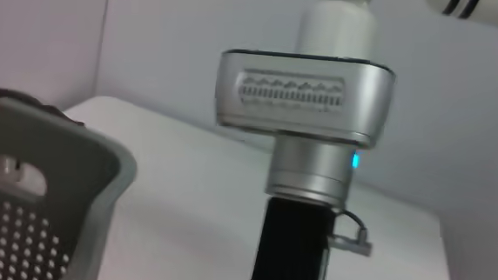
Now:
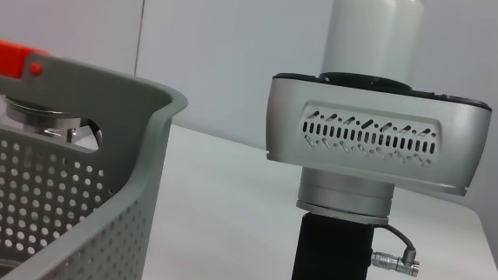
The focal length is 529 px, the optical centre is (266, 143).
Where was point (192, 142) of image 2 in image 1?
[161, 131]
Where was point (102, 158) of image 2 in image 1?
[46, 207]
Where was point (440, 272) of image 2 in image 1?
out of view
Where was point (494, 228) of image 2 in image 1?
[458, 236]
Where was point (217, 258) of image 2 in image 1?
out of view
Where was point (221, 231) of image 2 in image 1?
[180, 248]
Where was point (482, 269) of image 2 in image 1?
out of view
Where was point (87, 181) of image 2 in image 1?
[31, 227]
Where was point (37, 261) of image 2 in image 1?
out of view
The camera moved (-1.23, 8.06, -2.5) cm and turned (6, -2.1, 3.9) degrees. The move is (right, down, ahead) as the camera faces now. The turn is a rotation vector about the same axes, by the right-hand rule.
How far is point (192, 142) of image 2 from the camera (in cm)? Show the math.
In image 1: (161, 131)
Lens distortion: small
Without the rotation = (161, 131) rotated by (-6, 2.1, -3.9) degrees = (182, 193)
Disparity in y = 193 - 142 = 51 px
Pixels from centre = 193 - 143 = 50 px
Depth = (focal length * move down - pixels from centre * move ahead) / disparity = (529 * 8.06 - 50 * (-2.5)) / 51 = (4263.74 - (-125)) / 51 = 4388.74 / 51 = 86.1 cm
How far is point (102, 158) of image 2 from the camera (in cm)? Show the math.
In image 1: (46, 207)
Lens distortion: small
Without the rotation = (46, 207) rotated by (-6, 2.1, -3.9) degrees = (71, 277)
Disparity in y = 277 - 158 = 119 px
Pixels from centre = 277 - 143 = 134 px
Depth = (focal length * move down - pixels from centre * move ahead) / disparity = (529 * 8.06 - 134 * (-2.5)) / 119 = (4263.74 - (-335)) / 119 = 4598.74 / 119 = 38.6 cm
